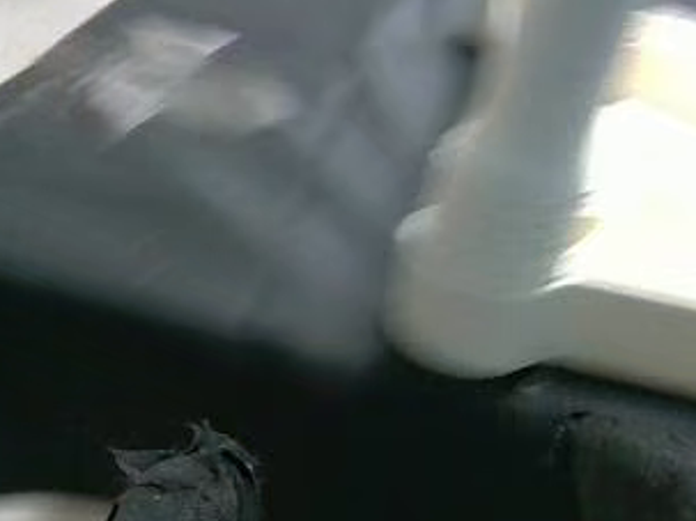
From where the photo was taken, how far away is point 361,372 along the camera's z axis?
276 mm

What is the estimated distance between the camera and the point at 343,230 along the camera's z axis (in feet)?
1.126

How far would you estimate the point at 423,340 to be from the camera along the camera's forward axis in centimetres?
27.7

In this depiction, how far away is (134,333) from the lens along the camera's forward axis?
283mm

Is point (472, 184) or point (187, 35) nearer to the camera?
point (472, 184)

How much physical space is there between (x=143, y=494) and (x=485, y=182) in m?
0.191

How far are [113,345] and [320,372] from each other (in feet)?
0.209

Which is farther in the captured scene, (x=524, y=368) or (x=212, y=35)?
(x=212, y=35)

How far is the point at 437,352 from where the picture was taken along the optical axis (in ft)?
0.904

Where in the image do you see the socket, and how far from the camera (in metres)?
(497,265), 0.265 metres

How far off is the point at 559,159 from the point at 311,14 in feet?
1.004

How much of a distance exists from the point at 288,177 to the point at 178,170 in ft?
0.139

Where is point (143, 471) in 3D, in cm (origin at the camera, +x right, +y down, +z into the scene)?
(-2.0, 2.0, 8.8)

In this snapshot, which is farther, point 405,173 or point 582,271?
point 405,173

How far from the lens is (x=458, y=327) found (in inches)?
10.62

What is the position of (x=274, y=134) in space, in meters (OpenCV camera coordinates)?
(-0.031, -0.052, 0.403)

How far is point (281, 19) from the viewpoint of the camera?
1.702 ft

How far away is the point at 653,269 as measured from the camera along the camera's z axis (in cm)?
28.6
